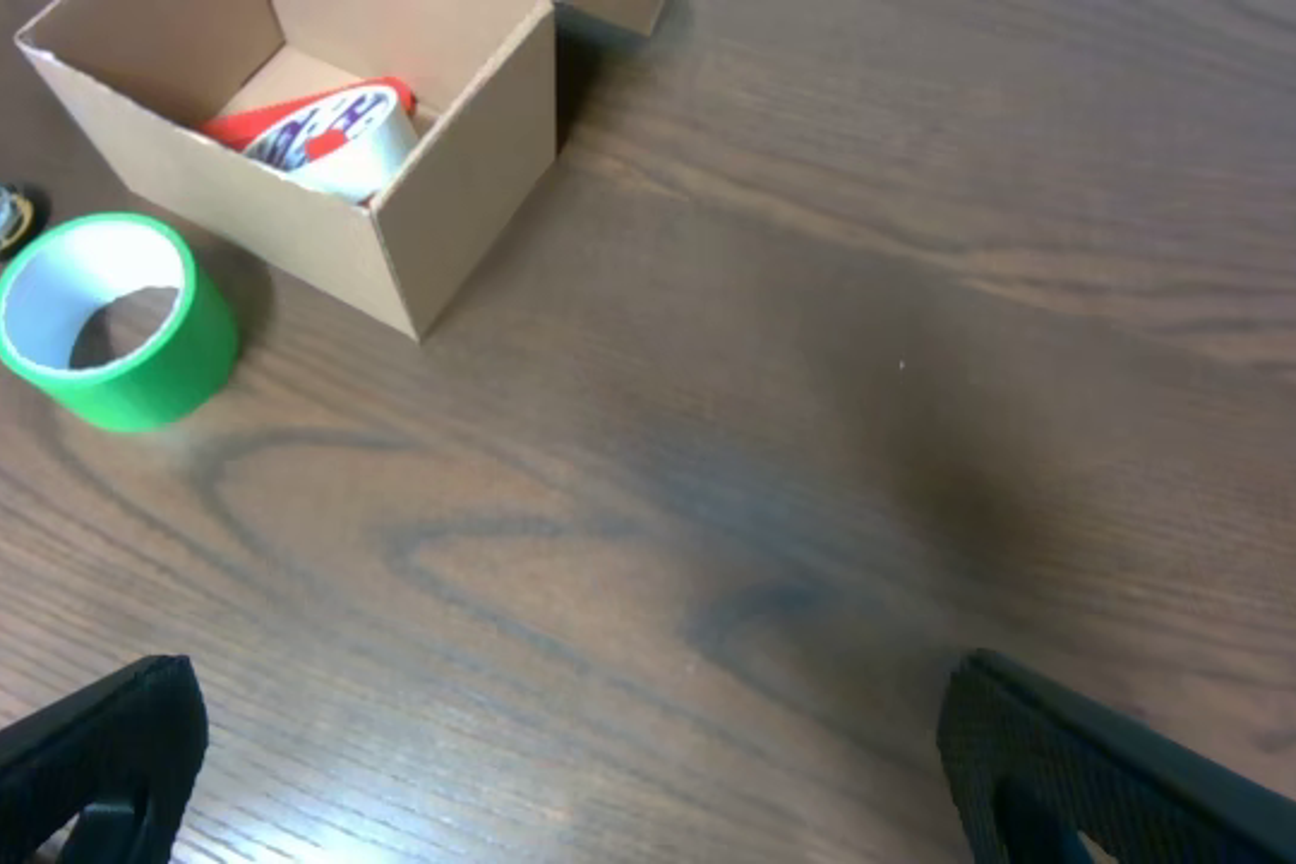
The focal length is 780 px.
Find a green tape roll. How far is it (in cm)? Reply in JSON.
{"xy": [106, 255], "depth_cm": 36.5}
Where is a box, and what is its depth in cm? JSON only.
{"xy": [154, 63], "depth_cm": 38.5}
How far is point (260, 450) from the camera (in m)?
0.358
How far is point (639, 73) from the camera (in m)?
0.452
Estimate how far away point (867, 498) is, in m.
0.347
